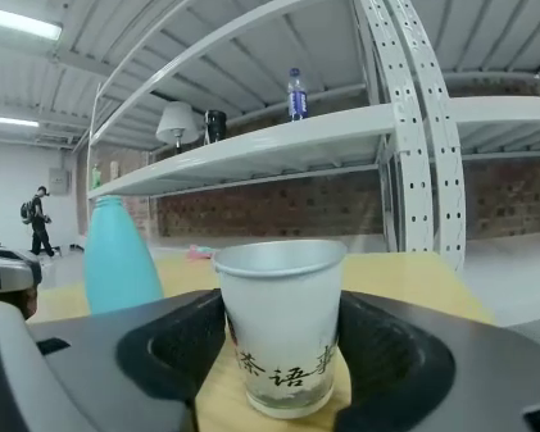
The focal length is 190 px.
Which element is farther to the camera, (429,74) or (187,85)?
(187,85)

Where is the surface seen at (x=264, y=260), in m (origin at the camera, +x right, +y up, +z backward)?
(-0.003, -0.027, -0.115)

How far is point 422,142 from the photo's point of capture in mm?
267

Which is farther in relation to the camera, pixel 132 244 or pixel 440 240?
pixel 440 240

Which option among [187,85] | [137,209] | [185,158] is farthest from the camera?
[137,209]

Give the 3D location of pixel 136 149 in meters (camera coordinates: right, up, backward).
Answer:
(-1.232, 0.582, -1.537)

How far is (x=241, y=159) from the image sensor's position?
0.510 metres

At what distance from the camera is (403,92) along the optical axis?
0.268 m

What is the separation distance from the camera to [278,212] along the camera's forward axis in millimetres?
1145

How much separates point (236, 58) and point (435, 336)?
35.29 inches

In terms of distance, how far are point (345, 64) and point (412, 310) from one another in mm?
943

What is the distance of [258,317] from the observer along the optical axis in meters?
0.077

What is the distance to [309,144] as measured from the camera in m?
0.384

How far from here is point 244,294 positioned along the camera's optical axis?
0.078 meters

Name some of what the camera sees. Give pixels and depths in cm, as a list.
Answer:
- cup [280,330]: 7.5 cm
- vase [125,254]: 16.0 cm

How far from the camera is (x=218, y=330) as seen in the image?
94 millimetres

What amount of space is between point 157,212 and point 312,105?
1664mm

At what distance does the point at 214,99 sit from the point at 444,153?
40.87 inches
